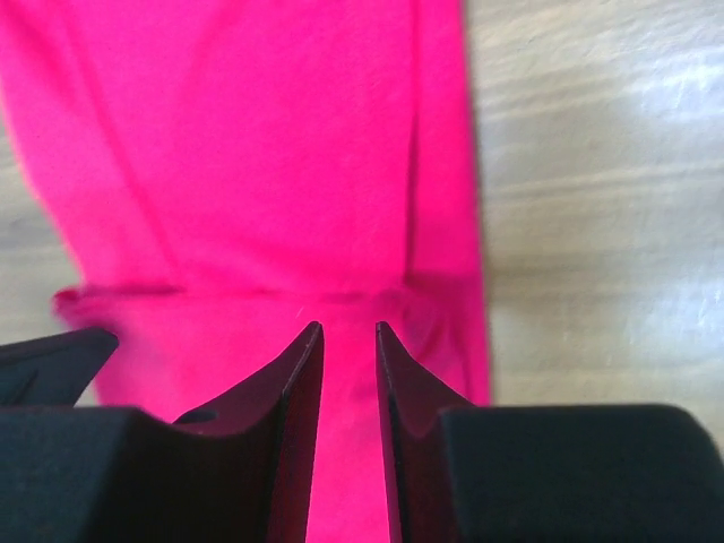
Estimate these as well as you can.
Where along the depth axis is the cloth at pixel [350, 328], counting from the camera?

20.0 cm

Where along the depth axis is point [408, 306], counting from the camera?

18.2 cm

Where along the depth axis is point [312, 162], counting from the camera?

18.6 cm

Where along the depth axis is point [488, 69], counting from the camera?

15.2 cm

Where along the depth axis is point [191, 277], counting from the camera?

22.9 cm

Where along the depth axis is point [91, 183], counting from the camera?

24.2 cm

